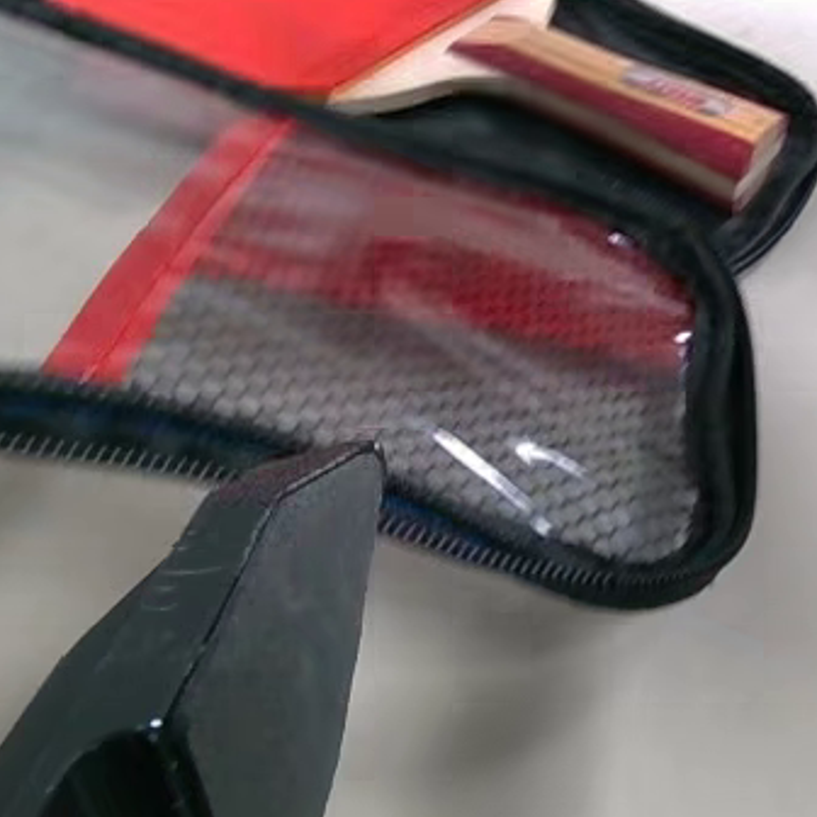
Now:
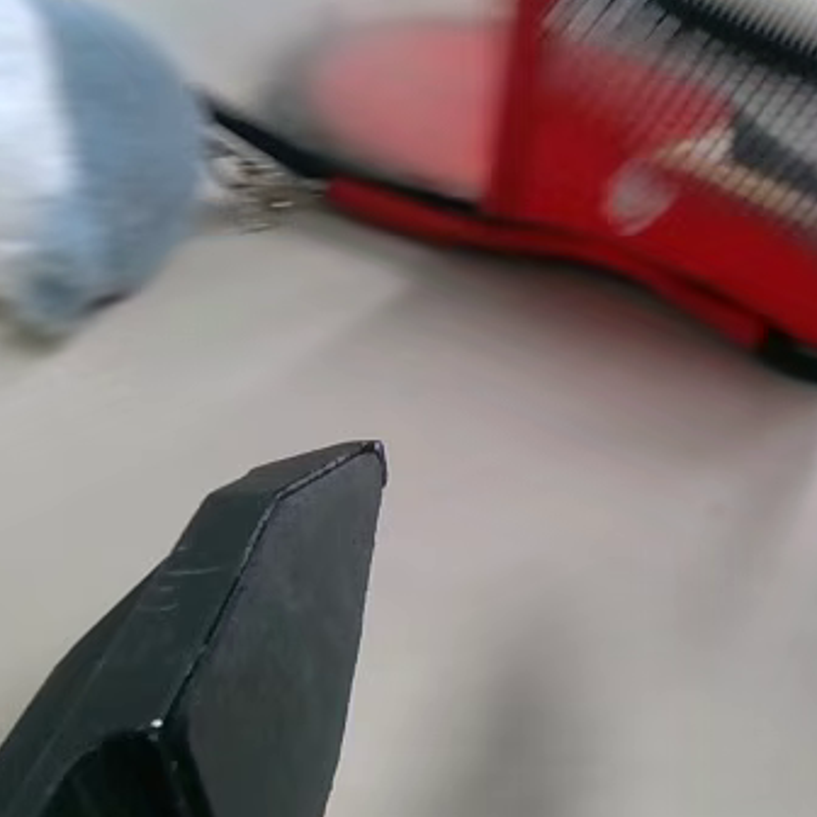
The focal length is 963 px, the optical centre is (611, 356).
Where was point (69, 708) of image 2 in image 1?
on the gripper
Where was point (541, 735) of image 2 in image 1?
[395, 783]
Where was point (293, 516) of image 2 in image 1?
on the gripper
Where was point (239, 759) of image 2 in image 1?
on the gripper
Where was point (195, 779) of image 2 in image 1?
on the gripper
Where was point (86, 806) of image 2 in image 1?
on the gripper
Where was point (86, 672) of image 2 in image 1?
on the gripper
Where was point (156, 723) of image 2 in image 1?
on the gripper
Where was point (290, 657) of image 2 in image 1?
on the gripper
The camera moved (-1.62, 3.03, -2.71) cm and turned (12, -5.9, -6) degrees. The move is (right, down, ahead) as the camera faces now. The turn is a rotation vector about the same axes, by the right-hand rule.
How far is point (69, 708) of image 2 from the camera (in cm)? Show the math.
Match in image 1: it moves with the camera, so can't triangulate
Depth by eye: about 5.9 cm
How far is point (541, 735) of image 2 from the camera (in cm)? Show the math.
Match in image 1: (395, 783)
Lens distortion: small
Corrected for the turn = (395, 783) rotated by (-12, 5.9, 6) degrees = (419, 1016)
Parallax in y = 1016 - 735 = 281 px
Pixels from centre = 1016 - 356 = 660 px
Depth = (focal length * move down - pixels from centre * move ahead) / parallax = (963 * 3.03 - 660 * (-2.71)) / 281 = (2917.89 - (-1788.6)) / 281 = 4706.49 / 281 = 16.7 cm
